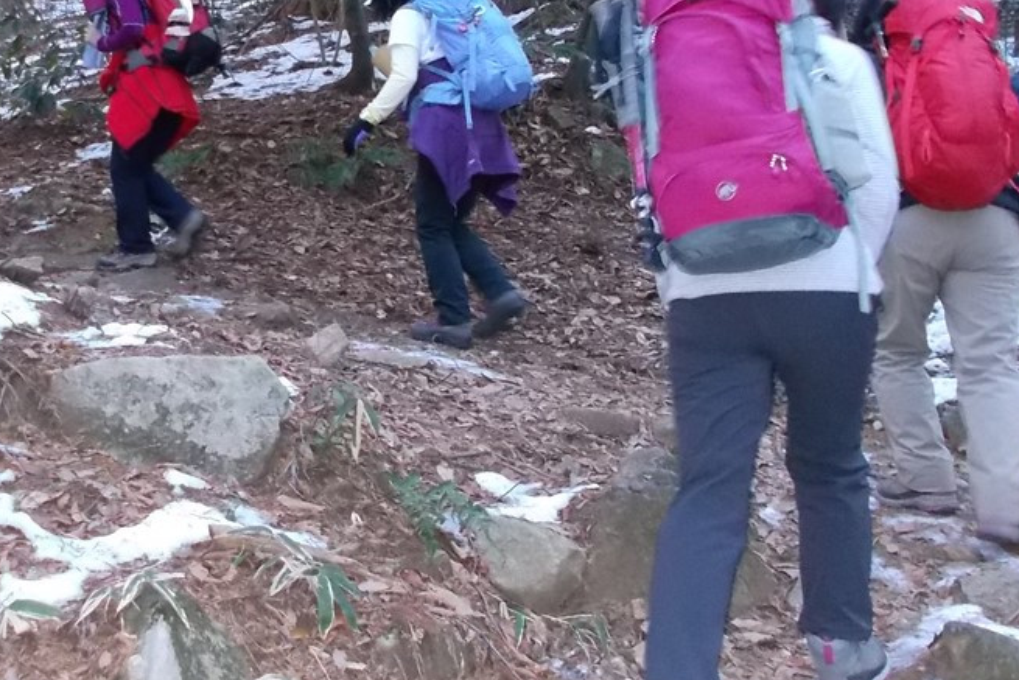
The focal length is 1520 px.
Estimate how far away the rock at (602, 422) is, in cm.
571.9
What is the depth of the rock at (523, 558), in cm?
443.8
